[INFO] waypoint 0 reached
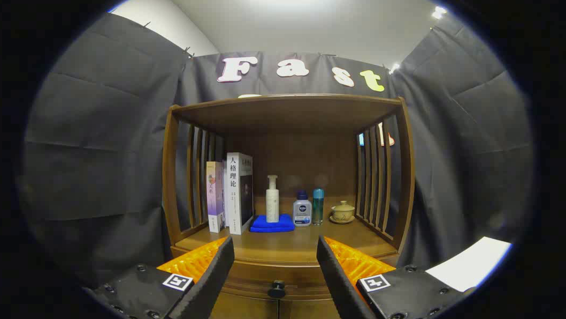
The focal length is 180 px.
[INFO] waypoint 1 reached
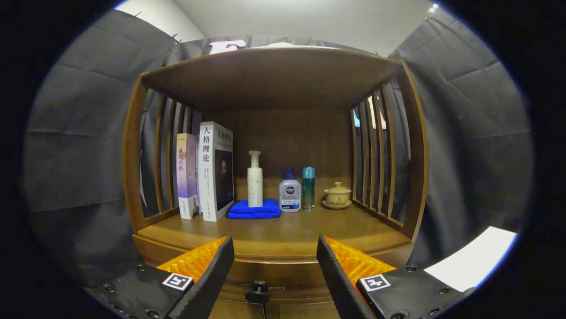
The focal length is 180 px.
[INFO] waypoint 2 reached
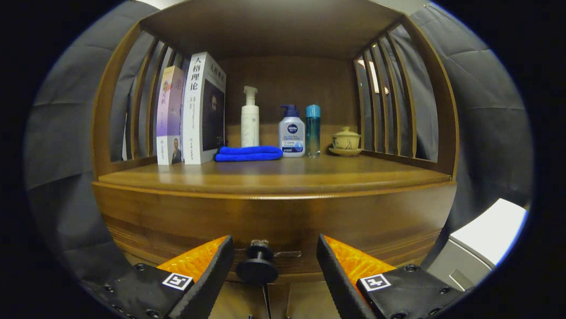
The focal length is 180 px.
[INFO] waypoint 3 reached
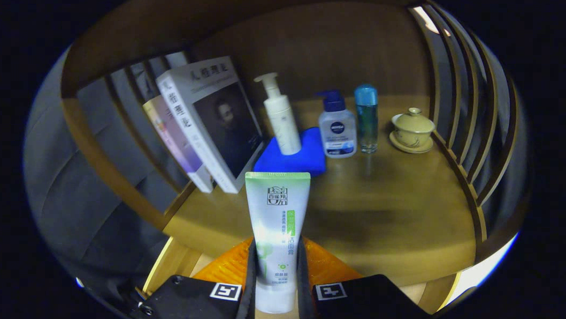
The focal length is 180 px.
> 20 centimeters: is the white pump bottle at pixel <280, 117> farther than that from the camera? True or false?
True
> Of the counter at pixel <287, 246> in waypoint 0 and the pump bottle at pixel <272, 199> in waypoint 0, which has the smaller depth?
counter
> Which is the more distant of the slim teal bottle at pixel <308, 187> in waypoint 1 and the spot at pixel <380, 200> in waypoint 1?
slim teal bottle at pixel <308, 187> in waypoint 1
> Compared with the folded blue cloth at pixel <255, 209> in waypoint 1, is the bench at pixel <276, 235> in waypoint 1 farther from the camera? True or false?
False
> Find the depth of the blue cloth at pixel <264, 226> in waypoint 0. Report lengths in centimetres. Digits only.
49.2
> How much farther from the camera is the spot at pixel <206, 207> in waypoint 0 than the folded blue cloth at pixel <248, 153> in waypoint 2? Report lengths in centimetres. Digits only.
16.5
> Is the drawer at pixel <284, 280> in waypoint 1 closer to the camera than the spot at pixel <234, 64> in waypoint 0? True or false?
True
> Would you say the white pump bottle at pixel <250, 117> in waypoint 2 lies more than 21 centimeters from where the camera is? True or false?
True
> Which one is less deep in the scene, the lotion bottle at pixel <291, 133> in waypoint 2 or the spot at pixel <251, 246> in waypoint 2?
spot at pixel <251, 246> in waypoint 2
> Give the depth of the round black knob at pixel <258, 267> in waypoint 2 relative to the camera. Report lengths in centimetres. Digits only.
12.6
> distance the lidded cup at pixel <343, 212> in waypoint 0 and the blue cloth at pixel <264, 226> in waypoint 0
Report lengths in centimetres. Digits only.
26.7
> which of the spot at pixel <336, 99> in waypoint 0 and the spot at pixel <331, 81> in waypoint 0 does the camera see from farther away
spot at pixel <331, 81> in waypoint 0
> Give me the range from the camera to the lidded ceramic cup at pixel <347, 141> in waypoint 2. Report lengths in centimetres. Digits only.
41.3
